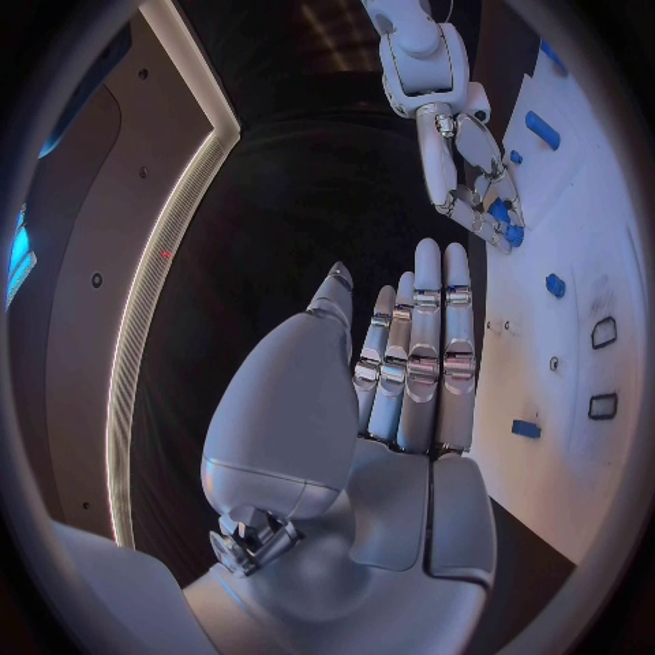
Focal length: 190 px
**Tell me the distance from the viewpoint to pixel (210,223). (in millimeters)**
Pixel (210,223) sits 957 mm from the camera.

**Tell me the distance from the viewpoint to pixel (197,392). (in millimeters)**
Pixel (197,392) sits 705 mm from the camera.

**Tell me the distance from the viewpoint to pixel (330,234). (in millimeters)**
Pixel (330,234) sits 708 mm from the camera.

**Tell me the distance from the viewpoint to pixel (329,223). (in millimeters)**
Pixel (329,223) sits 722 mm from the camera.

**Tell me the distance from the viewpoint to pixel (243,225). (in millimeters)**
Pixel (243,225) sits 858 mm from the camera.

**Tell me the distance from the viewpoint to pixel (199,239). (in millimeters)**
Pixel (199,239) sits 951 mm from the camera.

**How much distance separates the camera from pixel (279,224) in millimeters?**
The estimated depth of pixel (279,224) from the camera is 790 mm.

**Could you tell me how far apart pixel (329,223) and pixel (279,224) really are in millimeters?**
The 3D distance between pixel (329,223) and pixel (279,224) comes to 247 mm.

